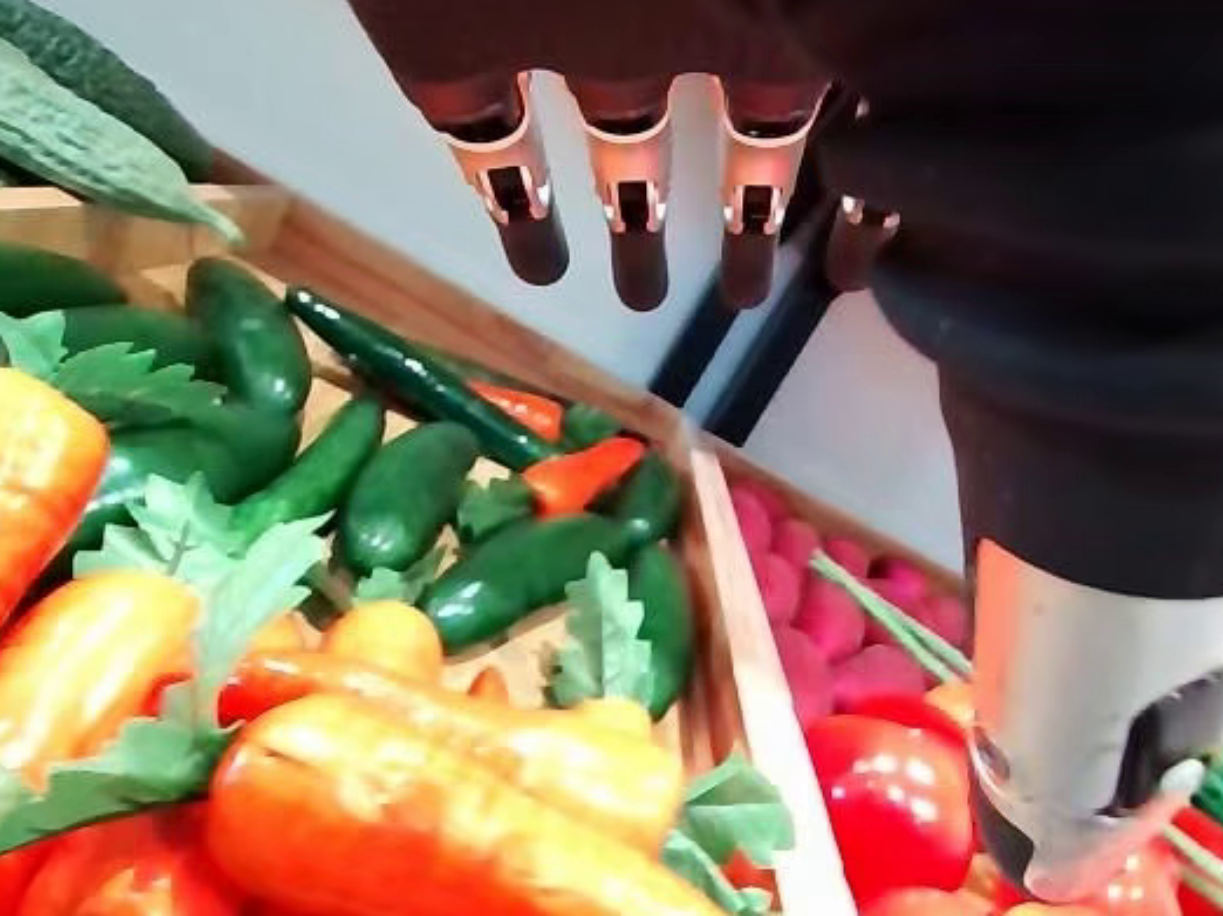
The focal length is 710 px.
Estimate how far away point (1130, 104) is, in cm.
4.8
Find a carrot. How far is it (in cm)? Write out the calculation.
Pixel: (354, 821)
Endpoints: (216, 775), (721, 909)
Span in pixels = sqrt((721 - 216)**2 + (909 - 775)**2) = 522 px
Actual span ~ 10.2 cm
Depth = focal length * actual span / span in pixels = 710 * 10.2 / 522 = 13.9 cm
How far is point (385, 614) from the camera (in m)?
0.204
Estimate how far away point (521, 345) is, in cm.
59.2
